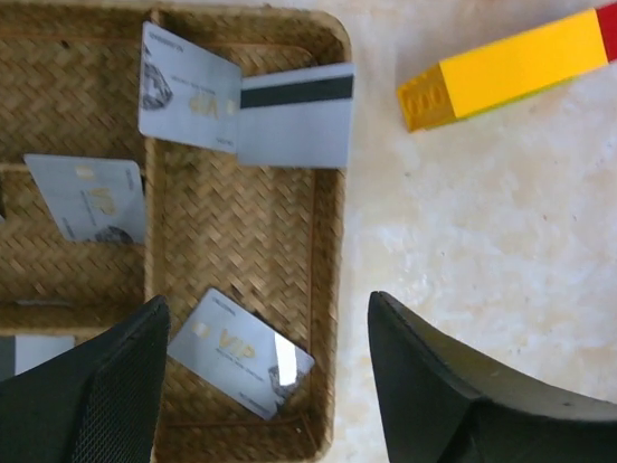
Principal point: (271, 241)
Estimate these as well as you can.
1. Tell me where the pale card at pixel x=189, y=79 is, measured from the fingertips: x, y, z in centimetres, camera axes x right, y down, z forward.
-4.5, -10.7, 11.4
